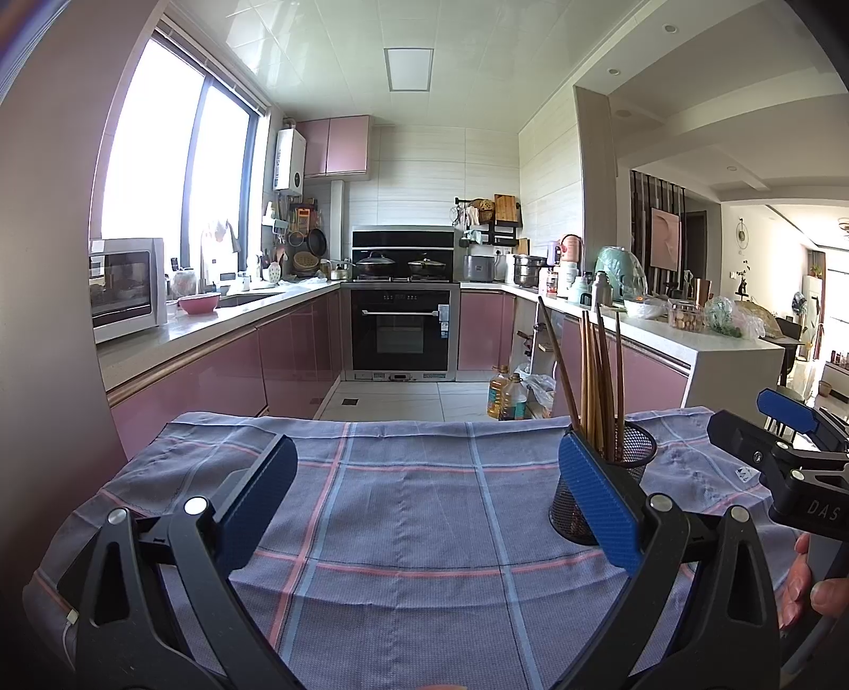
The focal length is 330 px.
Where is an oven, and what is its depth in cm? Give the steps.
Position in the image: (399, 329)
Edge pixels: (343, 331), (458, 332)
Span in the image = √((458 - 343)² + (332 - 331)²) = 115 px
Actual span ≈ 87.3 cm
Distance from the camera = focal length × actual span / span in the image = 330 × 87.3 / 115 = 250.5 cm
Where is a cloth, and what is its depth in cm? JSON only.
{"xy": [411, 559], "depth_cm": 22.9}
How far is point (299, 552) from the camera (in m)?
0.221
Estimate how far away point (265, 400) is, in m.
1.102
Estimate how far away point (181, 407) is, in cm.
59.3
